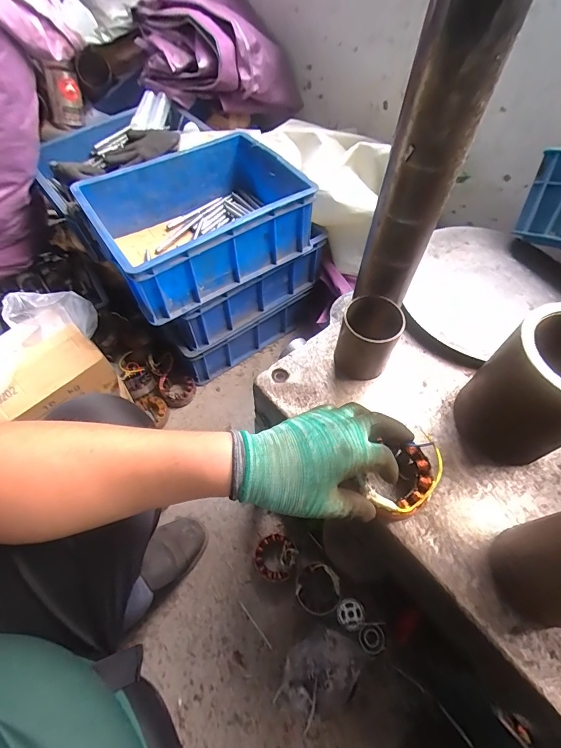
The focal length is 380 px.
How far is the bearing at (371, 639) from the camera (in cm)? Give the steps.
Opposite edges: (371, 623), (372, 655)
Physical span ≈ 6.1 cm
Apparent span = sqrt((372 - 371)^2 + (655 - 623)^2) = 32 px
Depth = focal length * physical span / apparent span = 380 * 6.1 / 32 = 72.4 cm
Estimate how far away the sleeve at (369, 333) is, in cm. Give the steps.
Opposite edges: (368, 296), (368, 380)
Physical span ≈ 10.6 cm
Apparent span = 380 - 296 = 84 px
Depth = focal length * physical span / apparent span = 380 * 10.6 / 84 = 48.0 cm
